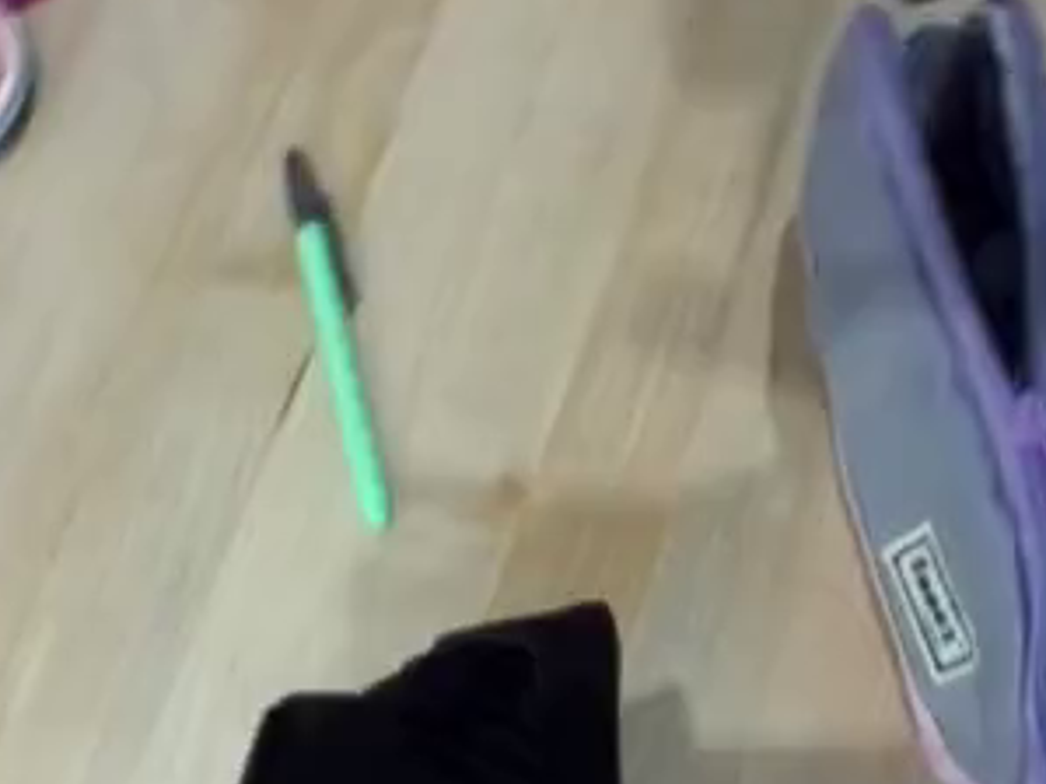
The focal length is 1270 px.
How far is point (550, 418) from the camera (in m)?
0.418
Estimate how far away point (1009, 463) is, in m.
0.292
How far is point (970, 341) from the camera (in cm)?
29.3
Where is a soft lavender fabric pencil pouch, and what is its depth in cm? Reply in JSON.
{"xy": [921, 260], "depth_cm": 29.9}
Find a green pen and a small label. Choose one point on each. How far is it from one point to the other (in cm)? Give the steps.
Green pen: pixel (309, 204), depth ≈ 44.1 cm
Small label: pixel (914, 551), depth ≈ 31.5 cm
Gap across the image ≈ 21.6 cm
Depth gap = 44.1 - 31.5 = 12.6 cm
Distance = √(gap across the image² + depth gap²) = √(21.6² + 12.6²) = 25.0 cm
